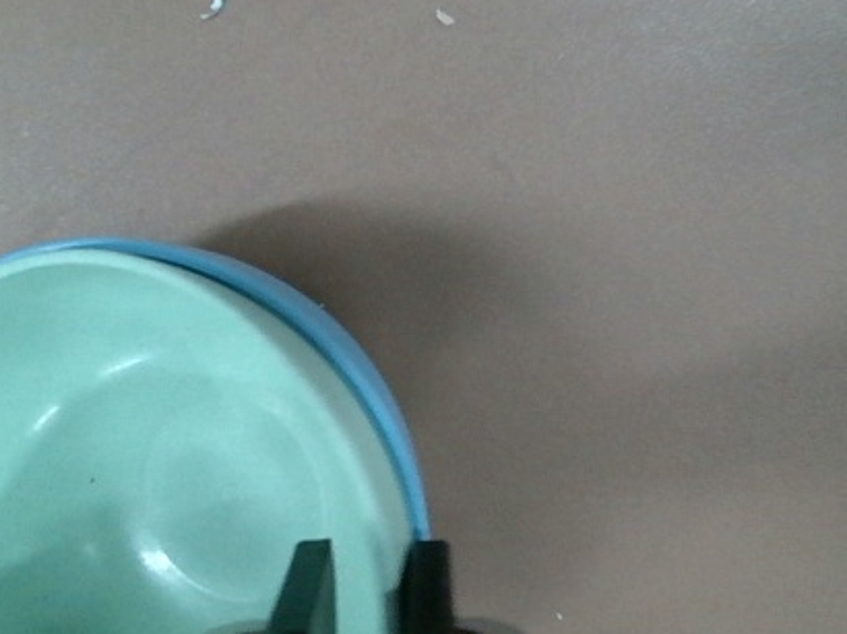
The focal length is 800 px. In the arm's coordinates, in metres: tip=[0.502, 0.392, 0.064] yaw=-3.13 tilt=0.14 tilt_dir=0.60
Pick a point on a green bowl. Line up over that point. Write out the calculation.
Green bowl: at (110, 498)
Where the gripper would land: (369, 585)
Gap right in the image: about -0.075 m
Gap up in the image: about -0.002 m
Image right, in the arm's axes = (cos(yaw), sin(yaw)) = (cos(-3.13), sin(-3.13)) = (-1.000, -0.012)
Image up, in the arm's axes = (-sin(yaw), cos(yaw)) = (0.012, -1.000)
Move = gap right * image right + gap up * image up = -0.075 * (-1.000, -0.012) + (-0.002) * (0.012, -1.000) = (0.075, 0.003) m
Goal = tip + move = (0.502, 0.392) + (0.075, 0.003) = (0.577, 0.395) m
Distance to move = sqrt(0.075^2 + 0.003^2) = 0.075 m
Lined up already (within 0.02 m)? 0.075 >= 0.02, so no
